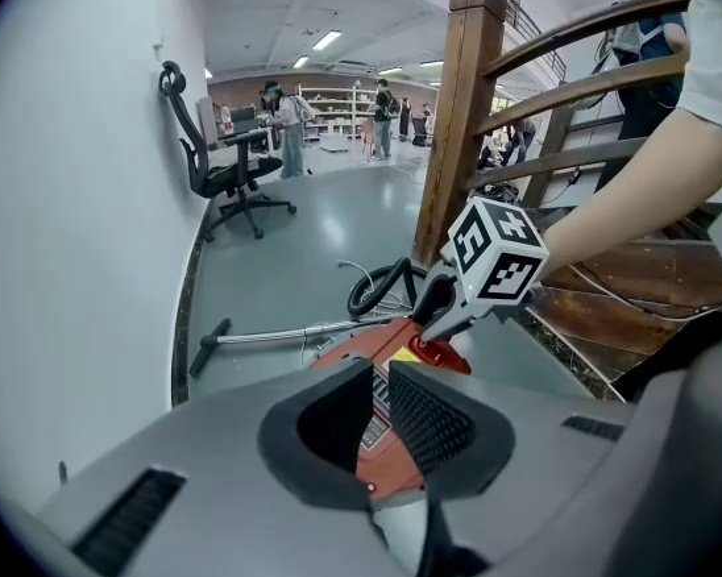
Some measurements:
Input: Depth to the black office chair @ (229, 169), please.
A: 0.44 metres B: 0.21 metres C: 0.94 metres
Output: C
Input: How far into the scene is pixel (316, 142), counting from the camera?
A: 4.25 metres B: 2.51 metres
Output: A
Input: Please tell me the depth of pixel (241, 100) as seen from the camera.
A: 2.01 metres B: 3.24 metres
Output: B
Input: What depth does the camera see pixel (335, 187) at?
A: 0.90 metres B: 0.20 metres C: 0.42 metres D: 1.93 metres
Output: D
